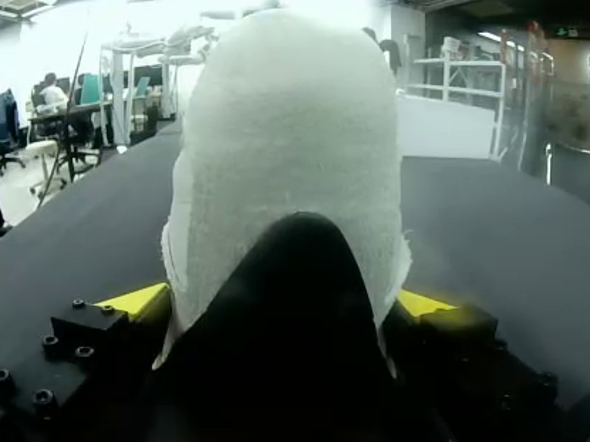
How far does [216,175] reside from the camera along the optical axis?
0.075 metres

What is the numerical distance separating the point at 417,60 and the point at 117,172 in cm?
490.6

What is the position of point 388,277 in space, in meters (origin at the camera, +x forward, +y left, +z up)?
(0.089, -0.029, -0.018)

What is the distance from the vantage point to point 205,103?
73 millimetres

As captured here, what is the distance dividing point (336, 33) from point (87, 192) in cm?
29.8

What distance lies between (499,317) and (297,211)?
5.32 inches

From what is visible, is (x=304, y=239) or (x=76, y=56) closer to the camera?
(x=304, y=239)

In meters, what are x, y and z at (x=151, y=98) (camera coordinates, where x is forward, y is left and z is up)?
(3.505, 1.957, 1.627)

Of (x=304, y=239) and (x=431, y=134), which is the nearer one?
(x=304, y=239)

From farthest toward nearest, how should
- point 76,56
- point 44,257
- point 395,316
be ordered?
point 76,56 → point 44,257 → point 395,316

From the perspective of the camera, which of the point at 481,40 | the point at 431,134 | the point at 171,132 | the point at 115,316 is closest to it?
the point at 115,316

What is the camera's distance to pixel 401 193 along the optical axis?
0.299 metres

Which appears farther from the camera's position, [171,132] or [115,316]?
[171,132]

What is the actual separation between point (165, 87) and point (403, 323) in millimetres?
3975

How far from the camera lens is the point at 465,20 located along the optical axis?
3.661 metres

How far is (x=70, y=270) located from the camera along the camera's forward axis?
0.145 metres

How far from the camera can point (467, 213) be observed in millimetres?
256

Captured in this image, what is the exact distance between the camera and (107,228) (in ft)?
0.648

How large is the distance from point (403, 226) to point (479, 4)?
17.022 ft

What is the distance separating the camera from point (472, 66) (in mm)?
2983

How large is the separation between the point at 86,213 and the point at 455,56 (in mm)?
4478

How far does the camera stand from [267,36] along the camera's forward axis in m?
0.071

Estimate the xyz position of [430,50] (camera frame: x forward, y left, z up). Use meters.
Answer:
(4.246, -2.430, 2.887)
